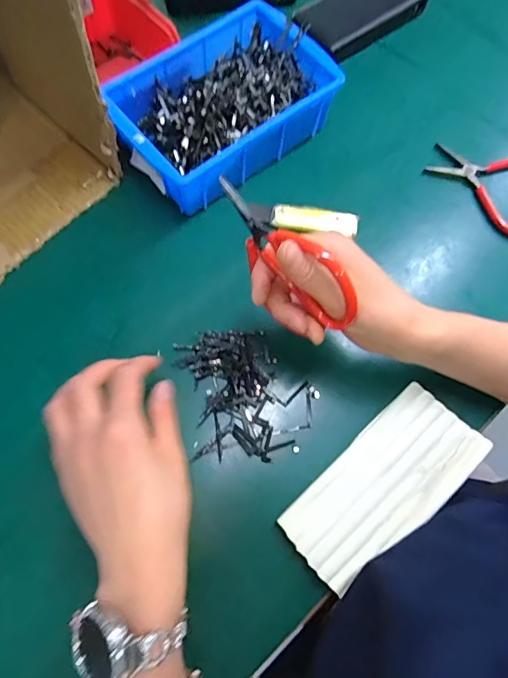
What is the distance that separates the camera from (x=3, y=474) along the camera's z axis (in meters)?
0.38

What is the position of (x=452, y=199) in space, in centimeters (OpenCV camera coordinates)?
(20.2, -14.3, 47.7)

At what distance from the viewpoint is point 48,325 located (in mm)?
426

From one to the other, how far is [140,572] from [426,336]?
23.9 centimetres

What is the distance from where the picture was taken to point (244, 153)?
430mm

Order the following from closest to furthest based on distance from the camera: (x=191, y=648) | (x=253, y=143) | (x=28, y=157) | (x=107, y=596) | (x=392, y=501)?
(x=107, y=596)
(x=191, y=648)
(x=392, y=501)
(x=253, y=143)
(x=28, y=157)

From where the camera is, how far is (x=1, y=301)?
41.8cm

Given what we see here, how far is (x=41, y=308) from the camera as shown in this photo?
426 mm

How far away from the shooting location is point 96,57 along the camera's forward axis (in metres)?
0.52

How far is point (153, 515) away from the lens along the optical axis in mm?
278

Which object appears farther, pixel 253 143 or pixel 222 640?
pixel 253 143

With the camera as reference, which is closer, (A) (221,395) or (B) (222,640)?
(B) (222,640)

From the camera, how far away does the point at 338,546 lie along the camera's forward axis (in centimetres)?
35.8

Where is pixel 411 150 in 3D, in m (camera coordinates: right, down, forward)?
(0.168, -0.201, 0.497)

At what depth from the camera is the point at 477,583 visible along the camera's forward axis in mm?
261

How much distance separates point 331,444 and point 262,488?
0.229ft

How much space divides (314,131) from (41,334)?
34.6cm

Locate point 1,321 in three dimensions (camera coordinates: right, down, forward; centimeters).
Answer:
(-23.3, -1.6, 41.5)

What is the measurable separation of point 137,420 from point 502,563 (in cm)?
23.3

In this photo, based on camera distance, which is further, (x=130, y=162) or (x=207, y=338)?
(x=130, y=162)

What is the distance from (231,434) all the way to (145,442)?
106mm

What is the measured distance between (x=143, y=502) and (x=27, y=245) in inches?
11.25

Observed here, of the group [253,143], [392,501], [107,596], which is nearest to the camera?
[107,596]
